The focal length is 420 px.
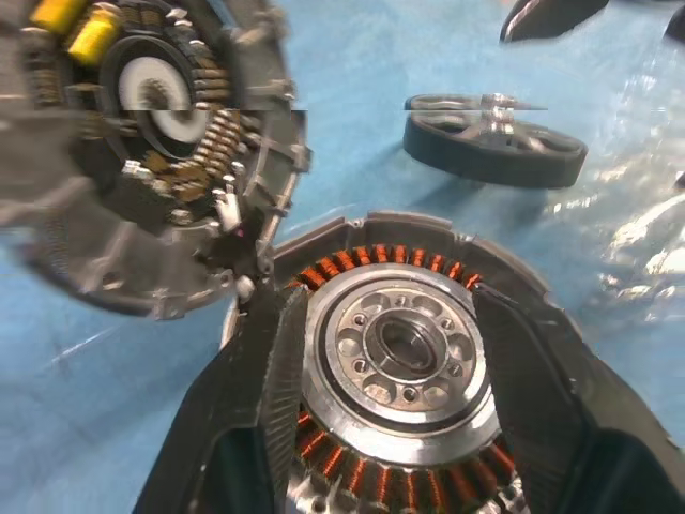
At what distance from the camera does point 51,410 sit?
0.397 ft

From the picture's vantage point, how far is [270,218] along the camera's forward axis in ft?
0.406

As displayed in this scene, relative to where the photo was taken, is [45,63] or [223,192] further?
[223,192]

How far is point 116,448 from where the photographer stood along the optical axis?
116 mm

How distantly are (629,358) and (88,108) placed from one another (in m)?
0.185

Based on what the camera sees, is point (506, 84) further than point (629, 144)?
Yes

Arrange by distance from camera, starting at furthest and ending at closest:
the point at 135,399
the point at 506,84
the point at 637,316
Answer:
the point at 506,84 → the point at 637,316 → the point at 135,399

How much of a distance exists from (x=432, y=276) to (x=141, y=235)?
84 millimetres

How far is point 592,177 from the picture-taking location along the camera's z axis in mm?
232

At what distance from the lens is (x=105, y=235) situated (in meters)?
0.077

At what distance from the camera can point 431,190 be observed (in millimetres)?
210

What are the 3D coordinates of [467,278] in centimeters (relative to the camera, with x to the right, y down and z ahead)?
(3.9, 0.6, 13.3)

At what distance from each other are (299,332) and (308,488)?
1.33 inches

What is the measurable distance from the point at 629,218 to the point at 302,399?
0.198m

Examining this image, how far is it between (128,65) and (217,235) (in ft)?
0.132

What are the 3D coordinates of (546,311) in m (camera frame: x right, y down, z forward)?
(0.041, 0.010, 0.084)

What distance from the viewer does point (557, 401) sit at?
0.067 m

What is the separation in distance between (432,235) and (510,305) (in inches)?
2.01

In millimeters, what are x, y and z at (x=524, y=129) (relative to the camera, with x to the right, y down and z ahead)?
(86, -62, 197)

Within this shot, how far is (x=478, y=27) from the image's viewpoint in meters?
0.369

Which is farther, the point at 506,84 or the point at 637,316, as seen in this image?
the point at 506,84

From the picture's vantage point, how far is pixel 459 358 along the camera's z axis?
111 millimetres

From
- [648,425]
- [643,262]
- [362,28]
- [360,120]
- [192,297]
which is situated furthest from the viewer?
[362,28]
